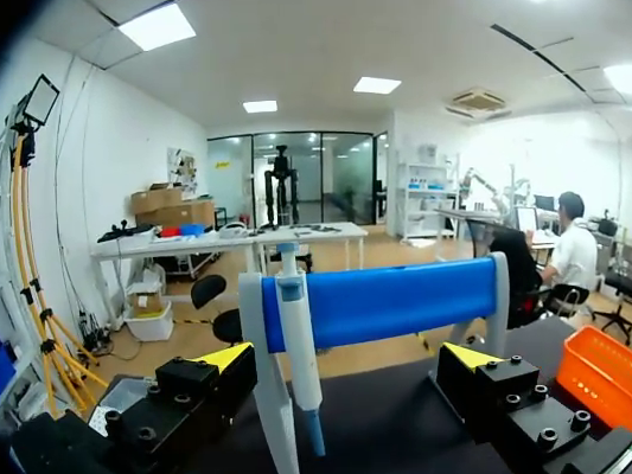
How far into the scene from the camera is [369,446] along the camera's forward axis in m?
0.263

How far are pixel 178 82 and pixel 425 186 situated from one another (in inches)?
173.63

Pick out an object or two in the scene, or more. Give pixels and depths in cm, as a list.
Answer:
- pipette (295, 351): 18.4 cm

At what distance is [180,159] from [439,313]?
186.27 inches

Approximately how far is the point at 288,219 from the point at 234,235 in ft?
4.897

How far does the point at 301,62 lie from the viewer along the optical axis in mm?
2540

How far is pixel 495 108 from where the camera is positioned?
3.038 meters

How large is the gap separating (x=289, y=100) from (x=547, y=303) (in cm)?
454.7

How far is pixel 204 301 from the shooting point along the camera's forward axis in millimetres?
1320

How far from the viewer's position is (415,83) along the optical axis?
2952 millimetres

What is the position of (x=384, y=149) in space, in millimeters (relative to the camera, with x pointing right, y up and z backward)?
(1571, 2083, -5549)

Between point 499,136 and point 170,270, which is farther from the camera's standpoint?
point 499,136

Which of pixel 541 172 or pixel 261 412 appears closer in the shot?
pixel 261 412

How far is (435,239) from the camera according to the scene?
437.4cm

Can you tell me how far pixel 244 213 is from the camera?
5.800 metres

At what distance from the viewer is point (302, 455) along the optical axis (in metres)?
0.254

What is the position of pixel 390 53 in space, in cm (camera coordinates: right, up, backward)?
(75.1, 208.5, -218.8)

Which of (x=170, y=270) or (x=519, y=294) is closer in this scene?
(x=519, y=294)
